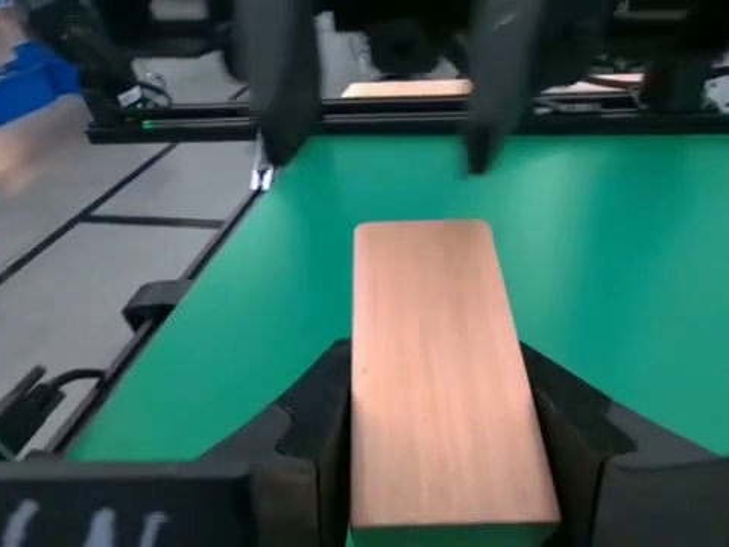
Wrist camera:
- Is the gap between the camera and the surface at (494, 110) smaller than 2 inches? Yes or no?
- No
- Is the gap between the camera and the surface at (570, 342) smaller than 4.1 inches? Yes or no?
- No
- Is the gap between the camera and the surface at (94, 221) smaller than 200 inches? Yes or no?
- Yes
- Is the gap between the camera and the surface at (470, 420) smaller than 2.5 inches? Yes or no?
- No
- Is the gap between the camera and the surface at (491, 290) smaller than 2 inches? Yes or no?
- No
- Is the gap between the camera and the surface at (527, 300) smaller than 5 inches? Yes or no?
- No
